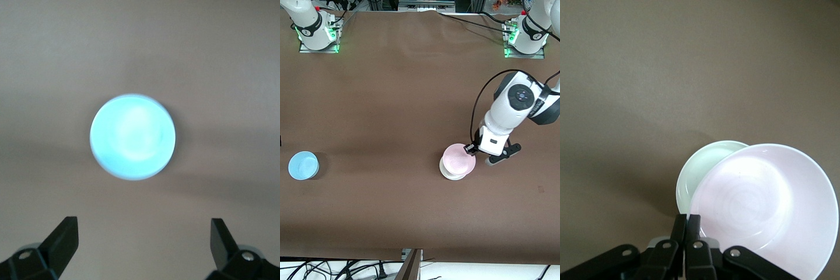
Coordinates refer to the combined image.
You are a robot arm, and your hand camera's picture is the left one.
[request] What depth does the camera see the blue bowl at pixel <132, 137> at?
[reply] approximately 14in
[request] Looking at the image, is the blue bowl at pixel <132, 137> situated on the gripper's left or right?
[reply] left
